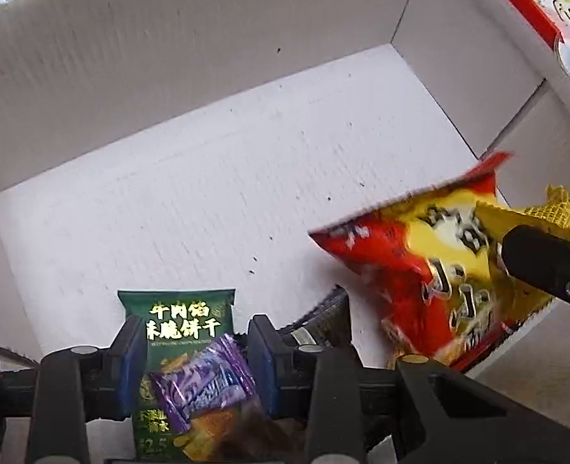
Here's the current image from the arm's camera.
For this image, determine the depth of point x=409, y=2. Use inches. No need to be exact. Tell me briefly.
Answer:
Point x=409, y=2 lies at roughly 10 in from the camera.
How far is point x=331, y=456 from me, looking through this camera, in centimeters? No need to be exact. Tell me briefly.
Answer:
Relative to the camera, point x=331, y=456 sits at a depth of 7 cm.
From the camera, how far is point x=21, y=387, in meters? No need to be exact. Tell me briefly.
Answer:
Relative to the camera, point x=21, y=387 sits at a depth of 0.08 m.
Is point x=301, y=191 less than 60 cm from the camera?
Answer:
Yes.
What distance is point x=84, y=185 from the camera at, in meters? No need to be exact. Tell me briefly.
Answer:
Relative to the camera, point x=84, y=185 sits at a depth of 0.23 m.
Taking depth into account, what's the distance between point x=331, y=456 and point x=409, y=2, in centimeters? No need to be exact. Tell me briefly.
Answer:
The straight-line distance between point x=331, y=456 and point x=409, y=2 is 28 cm.
